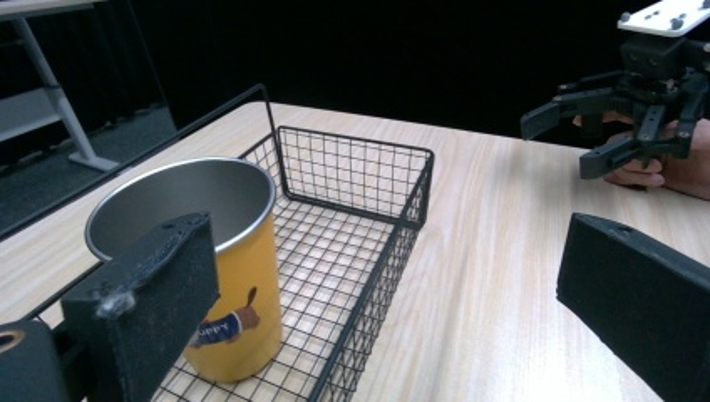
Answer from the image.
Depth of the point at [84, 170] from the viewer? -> 1685 mm
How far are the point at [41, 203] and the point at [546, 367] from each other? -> 1886 mm
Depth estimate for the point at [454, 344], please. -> 235 mm
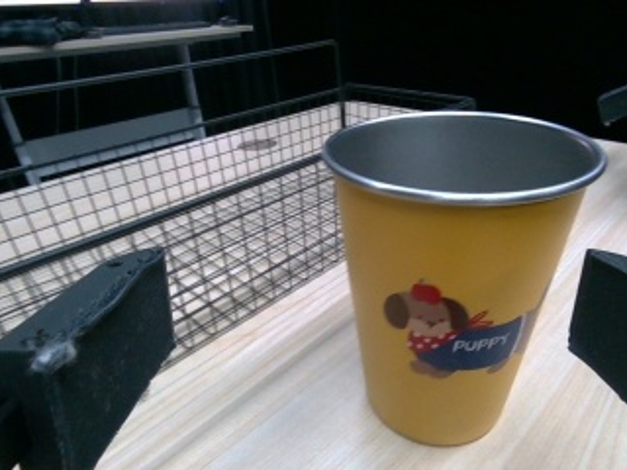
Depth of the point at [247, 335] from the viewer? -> 228 mm
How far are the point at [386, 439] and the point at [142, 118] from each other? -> 2011 mm
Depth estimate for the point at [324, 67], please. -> 1589 mm
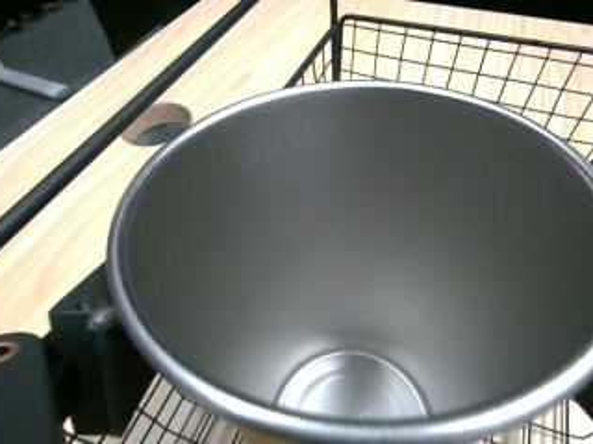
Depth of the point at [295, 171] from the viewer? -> 101 mm
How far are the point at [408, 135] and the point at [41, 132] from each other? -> 289 mm
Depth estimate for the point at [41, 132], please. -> 289 mm
